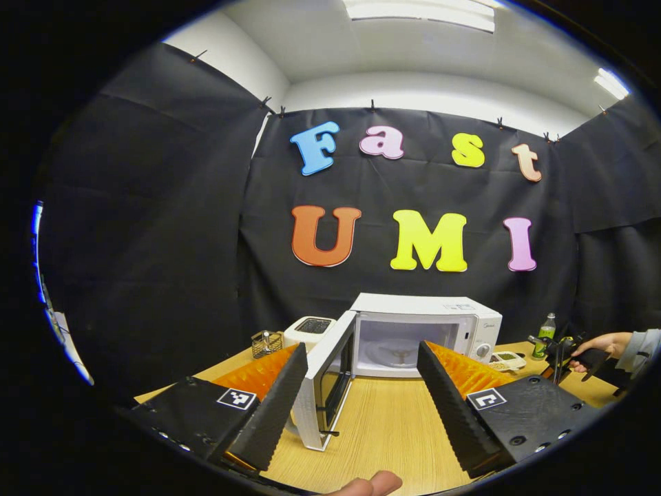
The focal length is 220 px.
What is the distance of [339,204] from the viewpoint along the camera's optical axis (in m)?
0.946

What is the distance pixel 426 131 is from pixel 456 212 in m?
0.518

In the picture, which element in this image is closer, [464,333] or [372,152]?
[464,333]

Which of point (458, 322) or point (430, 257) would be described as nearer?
point (458, 322)

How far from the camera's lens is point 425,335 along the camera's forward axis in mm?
482

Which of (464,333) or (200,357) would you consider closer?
(464,333)

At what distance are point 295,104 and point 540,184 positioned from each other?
1.503 meters

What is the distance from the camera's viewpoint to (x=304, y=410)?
0.214m

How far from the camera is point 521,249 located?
0.712 metres

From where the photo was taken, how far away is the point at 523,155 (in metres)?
0.741

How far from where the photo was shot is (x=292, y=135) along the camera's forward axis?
1.009 m

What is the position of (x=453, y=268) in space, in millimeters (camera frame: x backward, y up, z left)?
(-807, -96, -507)

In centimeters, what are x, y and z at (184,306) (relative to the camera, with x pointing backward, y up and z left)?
(-69.6, -25.0, 58.7)

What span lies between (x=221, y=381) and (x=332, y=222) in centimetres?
88.5

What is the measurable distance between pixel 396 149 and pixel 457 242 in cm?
57.8

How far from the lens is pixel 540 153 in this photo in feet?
2.299

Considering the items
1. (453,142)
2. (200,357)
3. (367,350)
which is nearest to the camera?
(367,350)

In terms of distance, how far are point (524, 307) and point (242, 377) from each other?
1.108 meters

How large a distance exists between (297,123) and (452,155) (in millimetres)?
828

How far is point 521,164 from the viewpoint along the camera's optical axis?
2.441ft

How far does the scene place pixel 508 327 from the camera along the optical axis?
0.684 m

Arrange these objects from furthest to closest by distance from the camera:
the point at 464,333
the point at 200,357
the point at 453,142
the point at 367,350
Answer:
the point at 453,142
the point at 200,357
the point at 367,350
the point at 464,333

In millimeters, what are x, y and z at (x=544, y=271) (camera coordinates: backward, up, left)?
(-655, -125, -990)
